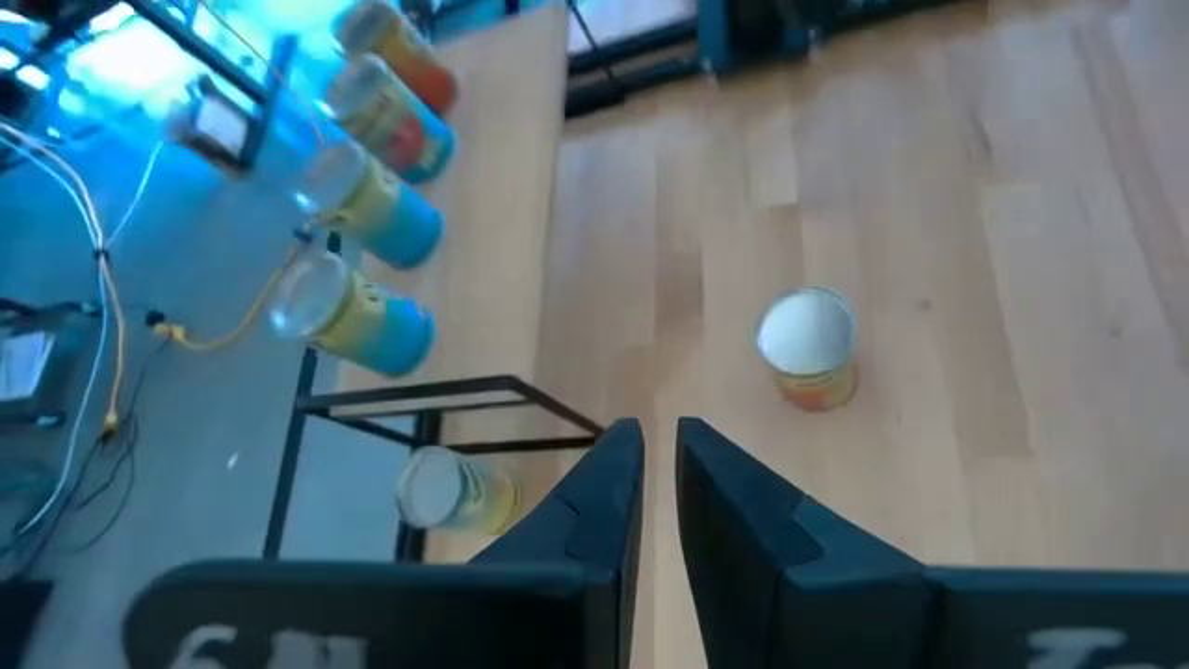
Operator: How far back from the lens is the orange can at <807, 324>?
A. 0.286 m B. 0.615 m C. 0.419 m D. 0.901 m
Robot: C.
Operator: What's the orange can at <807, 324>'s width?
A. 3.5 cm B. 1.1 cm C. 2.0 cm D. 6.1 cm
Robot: D.
